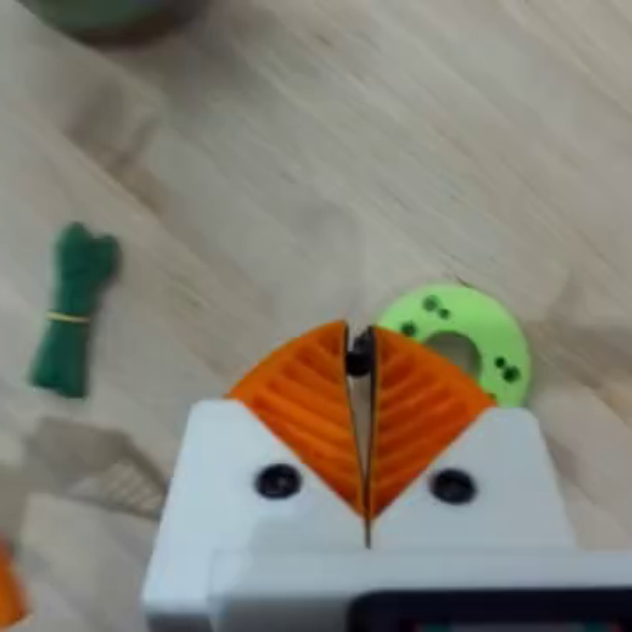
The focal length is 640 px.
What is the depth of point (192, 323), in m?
0.382
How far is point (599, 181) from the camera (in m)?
0.373
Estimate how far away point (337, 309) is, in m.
0.378
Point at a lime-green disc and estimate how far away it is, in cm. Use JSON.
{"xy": [457, 344], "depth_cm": 37.2}
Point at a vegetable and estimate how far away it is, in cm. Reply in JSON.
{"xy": [72, 306], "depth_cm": 36.4}
